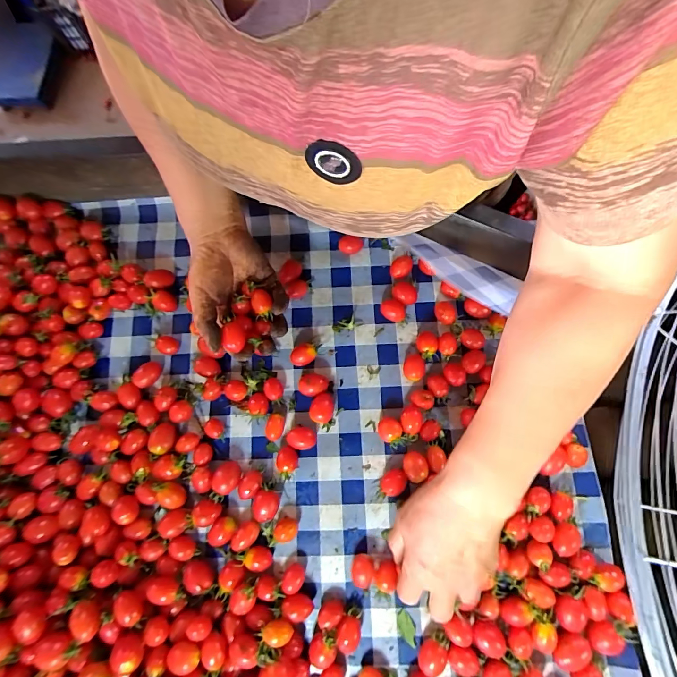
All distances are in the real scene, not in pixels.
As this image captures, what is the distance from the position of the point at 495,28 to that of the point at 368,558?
0.411 m

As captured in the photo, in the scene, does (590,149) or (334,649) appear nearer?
(590,149)

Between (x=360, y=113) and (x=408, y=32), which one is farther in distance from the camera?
(x=360, y=113)

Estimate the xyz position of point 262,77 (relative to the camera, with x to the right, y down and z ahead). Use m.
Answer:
(-0.043, -0.149, 0.212)

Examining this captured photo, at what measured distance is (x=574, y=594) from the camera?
0.353 meters

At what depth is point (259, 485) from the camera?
1.275ft

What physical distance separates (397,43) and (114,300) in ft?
1.373

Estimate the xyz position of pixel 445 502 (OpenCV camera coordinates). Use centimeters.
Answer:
(8.5, 13.1, 29.6)

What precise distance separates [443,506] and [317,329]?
0.227 meters

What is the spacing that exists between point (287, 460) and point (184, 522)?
0.123 metres

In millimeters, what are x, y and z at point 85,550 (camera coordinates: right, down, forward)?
(-263, 220, 385)

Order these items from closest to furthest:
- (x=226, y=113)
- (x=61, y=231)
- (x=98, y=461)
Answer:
(x=226, y=113) < (x=98, y=461) < (x=61, y=231)

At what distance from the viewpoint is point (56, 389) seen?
0.422m

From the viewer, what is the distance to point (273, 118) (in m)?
0.225

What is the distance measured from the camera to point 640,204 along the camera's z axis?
180 millimetres

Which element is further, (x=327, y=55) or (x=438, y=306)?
(x=438, y=306)

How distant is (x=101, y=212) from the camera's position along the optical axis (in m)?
0.481

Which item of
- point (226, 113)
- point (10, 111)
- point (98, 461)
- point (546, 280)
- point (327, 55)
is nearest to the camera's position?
point (327, 55)

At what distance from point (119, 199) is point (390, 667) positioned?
1.995ft

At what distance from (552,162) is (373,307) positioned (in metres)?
0.275

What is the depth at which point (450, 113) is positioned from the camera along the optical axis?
0.174 m

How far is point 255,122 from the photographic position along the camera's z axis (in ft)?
0.762

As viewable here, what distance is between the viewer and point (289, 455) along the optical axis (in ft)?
1.288
